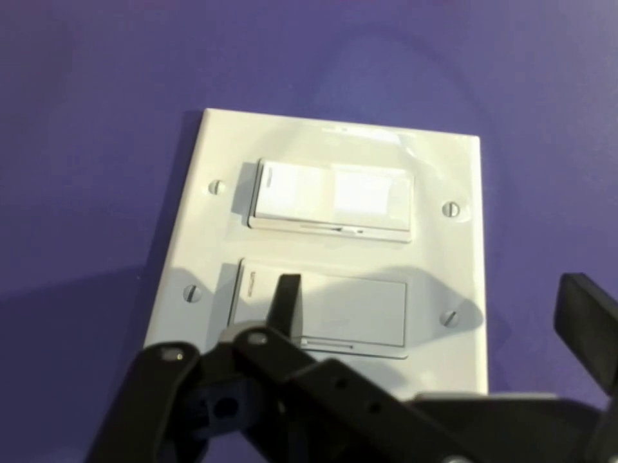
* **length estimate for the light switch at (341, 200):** 64 mm.
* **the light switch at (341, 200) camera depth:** 194 mm.
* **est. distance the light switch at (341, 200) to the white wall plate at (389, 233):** 24 mm.
